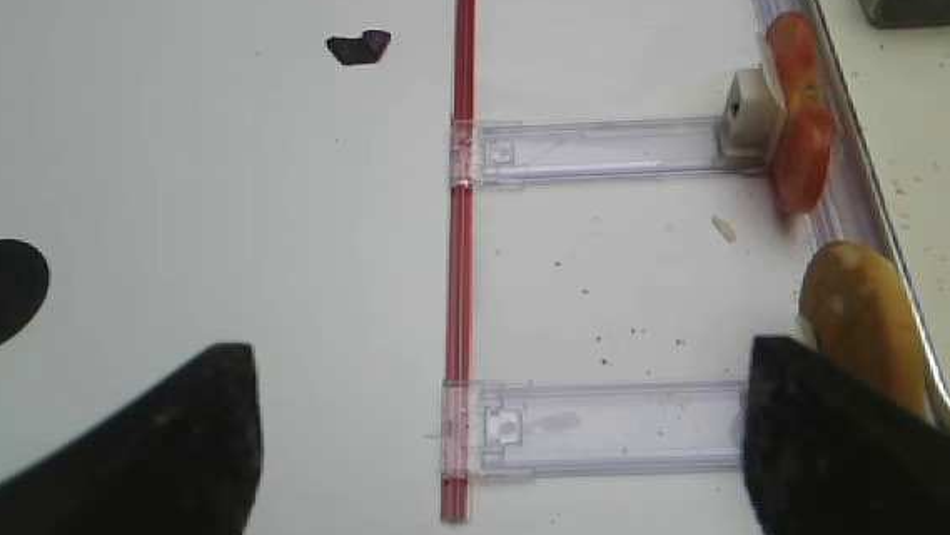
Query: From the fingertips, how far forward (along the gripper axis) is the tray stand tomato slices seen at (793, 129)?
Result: 23.3 cm
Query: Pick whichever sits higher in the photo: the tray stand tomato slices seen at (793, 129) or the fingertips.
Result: the tray stand tomato slices seen at (793, 129)
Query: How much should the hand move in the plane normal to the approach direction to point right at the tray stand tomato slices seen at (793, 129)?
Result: 12.7 cm right / 2.6 cm down
